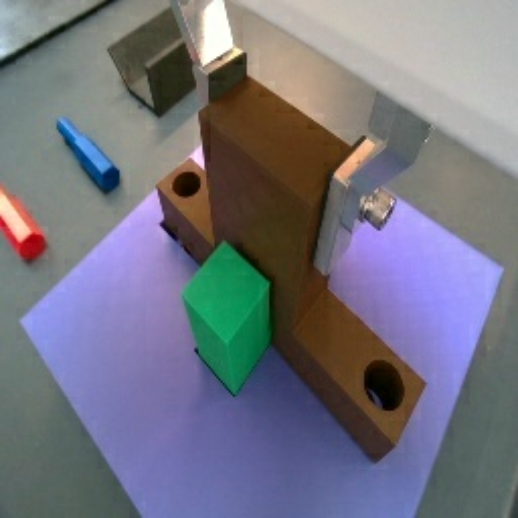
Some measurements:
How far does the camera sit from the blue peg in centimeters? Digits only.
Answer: 32.3
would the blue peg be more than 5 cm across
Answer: no
